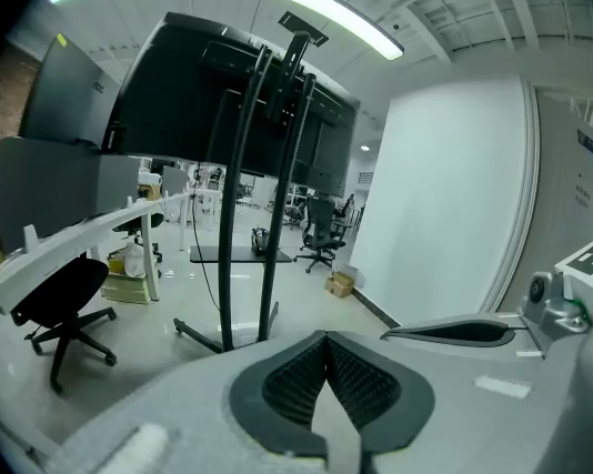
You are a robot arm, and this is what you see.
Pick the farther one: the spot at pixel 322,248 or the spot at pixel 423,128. The spot at pixel 322,248.
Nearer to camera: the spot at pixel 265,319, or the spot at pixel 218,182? The spot at pixel 265,319.
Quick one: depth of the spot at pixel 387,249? 4.7 ft.
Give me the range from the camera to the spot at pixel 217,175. 12.1 ft.
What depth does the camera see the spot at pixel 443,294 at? 2.9 ft.
